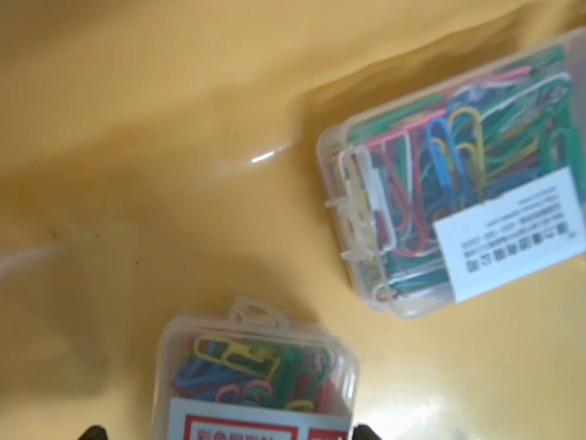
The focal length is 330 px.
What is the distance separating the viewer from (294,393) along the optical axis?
85 mm

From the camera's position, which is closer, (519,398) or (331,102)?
(331,102)

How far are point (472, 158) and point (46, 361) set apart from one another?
13.2 centimetres

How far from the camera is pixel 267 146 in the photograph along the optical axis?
0.099m

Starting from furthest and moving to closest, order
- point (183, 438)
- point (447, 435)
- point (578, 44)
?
point (447, 435) → point (578, 44) → point (183, 438)

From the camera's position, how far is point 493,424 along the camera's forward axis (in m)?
0.129

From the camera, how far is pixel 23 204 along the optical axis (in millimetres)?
85

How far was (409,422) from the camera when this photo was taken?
120 mm

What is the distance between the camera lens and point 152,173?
93 millimetres

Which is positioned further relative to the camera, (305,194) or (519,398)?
(519,398)

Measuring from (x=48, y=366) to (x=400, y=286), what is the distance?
0.352 ft

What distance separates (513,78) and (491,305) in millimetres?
66

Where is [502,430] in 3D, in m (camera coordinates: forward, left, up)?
(0.130, -0.072, -0.070)

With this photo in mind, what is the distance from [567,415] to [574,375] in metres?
0.014

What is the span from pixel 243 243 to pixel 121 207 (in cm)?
3.8

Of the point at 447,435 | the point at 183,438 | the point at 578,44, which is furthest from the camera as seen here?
the point at 447,435

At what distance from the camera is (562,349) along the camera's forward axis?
0.433ft

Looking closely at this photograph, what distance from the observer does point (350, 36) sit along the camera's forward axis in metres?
0.102

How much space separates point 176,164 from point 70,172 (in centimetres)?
3.1

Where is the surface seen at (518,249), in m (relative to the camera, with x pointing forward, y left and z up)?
(0.093, -0.053, -0.007)

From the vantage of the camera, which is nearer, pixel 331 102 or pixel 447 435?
pixel 331 102

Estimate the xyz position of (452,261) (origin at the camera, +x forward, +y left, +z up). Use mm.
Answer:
(91, -38, -10)

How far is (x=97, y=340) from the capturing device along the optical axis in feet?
0.307
